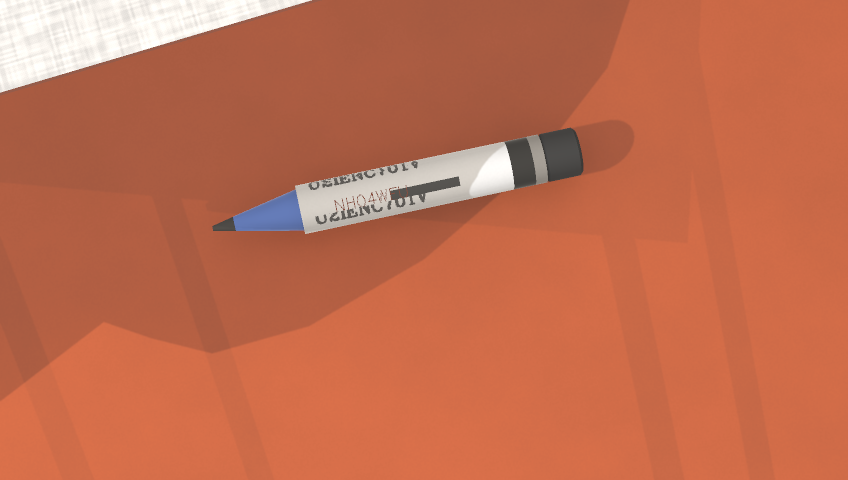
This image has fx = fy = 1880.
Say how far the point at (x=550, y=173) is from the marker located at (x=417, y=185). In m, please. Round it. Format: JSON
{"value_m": 0.05}

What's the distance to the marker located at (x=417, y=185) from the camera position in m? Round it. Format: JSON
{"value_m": 0.64}

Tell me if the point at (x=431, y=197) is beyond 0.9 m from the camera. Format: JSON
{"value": false}

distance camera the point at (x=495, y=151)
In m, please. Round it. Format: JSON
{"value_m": 0.65}

